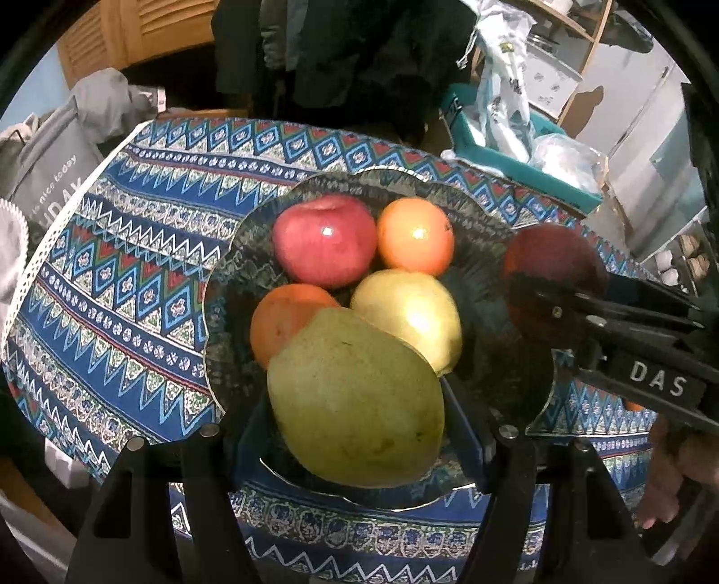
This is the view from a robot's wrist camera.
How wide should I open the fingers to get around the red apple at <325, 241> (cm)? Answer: Something like 7.0 cm.
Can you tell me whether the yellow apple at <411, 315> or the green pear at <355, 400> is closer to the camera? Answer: The green pear is nearer.
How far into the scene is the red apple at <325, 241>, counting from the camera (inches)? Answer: Around 6.5 in.
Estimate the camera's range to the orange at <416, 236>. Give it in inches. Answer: Around 7.2 in.
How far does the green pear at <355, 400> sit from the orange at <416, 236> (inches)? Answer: I'd say 5.4 in.
